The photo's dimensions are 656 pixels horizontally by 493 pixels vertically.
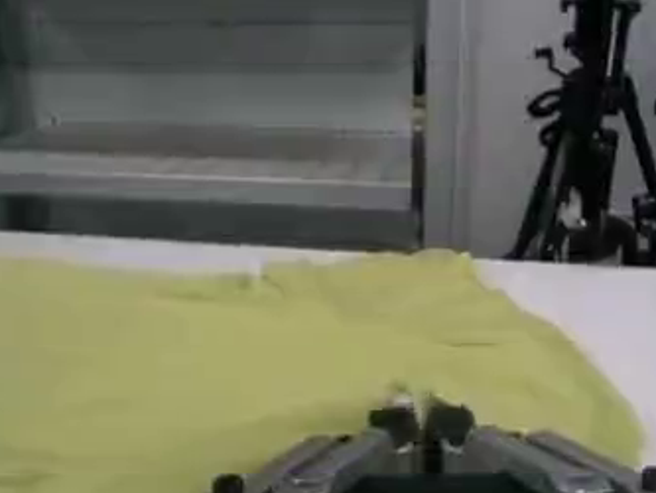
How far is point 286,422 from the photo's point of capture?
30.5 cm

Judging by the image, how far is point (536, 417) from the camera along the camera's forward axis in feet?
0.960

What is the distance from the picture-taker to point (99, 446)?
0.297 metres

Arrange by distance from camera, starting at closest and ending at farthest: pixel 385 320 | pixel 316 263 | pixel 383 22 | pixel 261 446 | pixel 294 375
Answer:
pixel 261 446 < pixel 294 375 < pixel 385 320 < pixel 316 263 < pixel 383 22

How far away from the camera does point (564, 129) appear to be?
95.7 cm

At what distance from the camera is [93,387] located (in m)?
0.346

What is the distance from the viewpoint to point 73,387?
0.348m

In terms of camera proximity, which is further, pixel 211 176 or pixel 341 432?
pixel 211 176

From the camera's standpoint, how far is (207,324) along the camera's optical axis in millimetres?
409

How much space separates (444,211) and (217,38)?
561 mm

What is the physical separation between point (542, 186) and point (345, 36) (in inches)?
18.50

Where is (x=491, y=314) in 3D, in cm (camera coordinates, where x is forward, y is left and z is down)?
(39.7, -10.2, 4.2)

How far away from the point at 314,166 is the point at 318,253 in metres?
0.581

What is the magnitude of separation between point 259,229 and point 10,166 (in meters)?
0.464

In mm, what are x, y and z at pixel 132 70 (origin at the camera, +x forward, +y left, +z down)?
(1403, 392, -356)

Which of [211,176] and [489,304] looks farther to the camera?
[211,176]

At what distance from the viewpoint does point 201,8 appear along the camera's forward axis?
1328 mm

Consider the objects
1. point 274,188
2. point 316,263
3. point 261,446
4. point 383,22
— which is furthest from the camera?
point 383,22

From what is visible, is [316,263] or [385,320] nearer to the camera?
[385,320]

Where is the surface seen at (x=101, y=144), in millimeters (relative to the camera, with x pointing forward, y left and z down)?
(1291, 420, -188)

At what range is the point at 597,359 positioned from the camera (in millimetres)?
339

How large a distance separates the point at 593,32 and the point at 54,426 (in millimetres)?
896

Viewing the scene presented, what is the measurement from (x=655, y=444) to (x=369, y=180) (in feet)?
2.422
